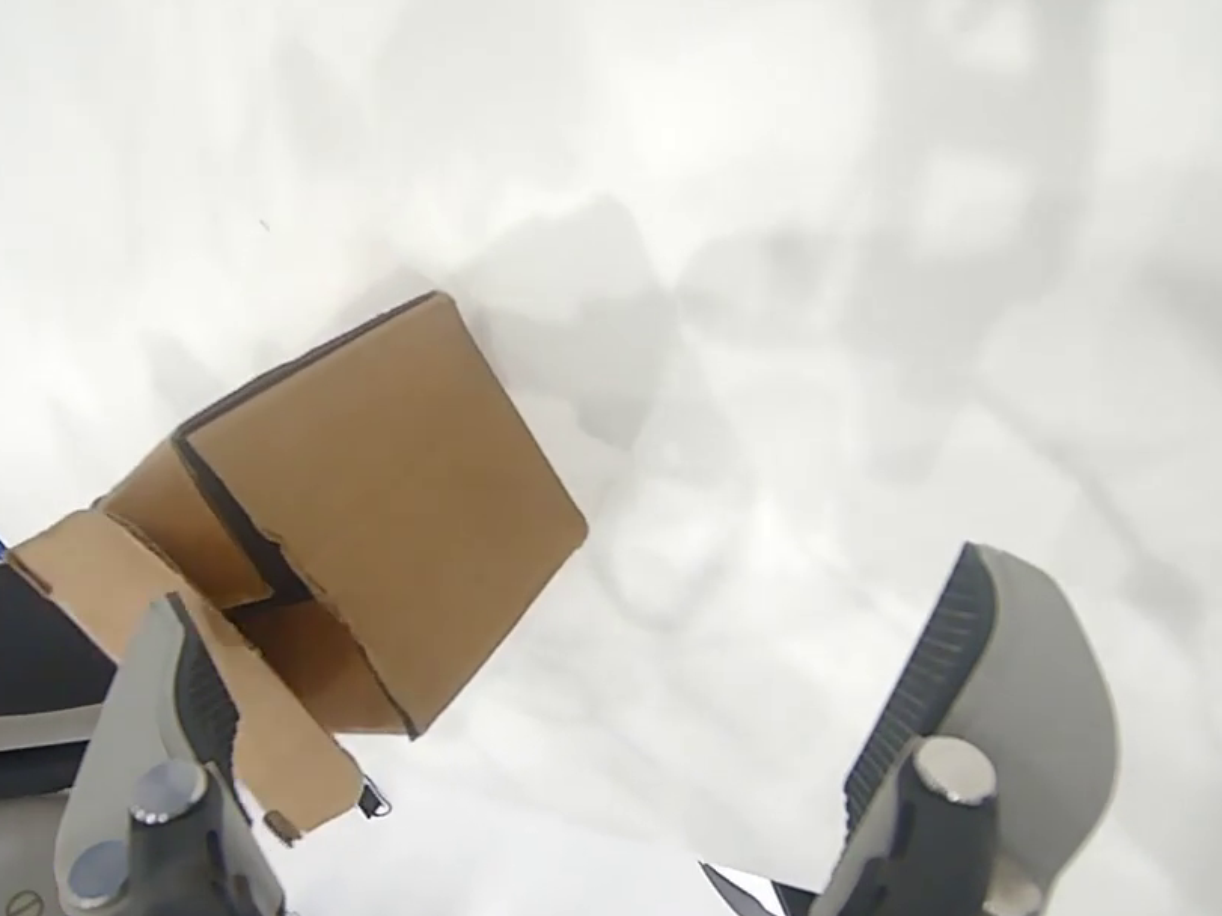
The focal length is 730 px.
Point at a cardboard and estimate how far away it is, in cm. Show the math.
Position in the image: (353, 522)
Edge pixels: (213, 405), (441, 711)
Apparent span = √((441 - 213)² + (711 - 405)²) = 382 px
Physical span ≈ 8.1 cm
Depth = focal length × physical span / apparent span = 730 × 8.1 / 382 = 15.5 cm
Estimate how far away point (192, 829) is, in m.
0.07
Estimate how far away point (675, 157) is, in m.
0.14
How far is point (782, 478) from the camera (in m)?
0.17
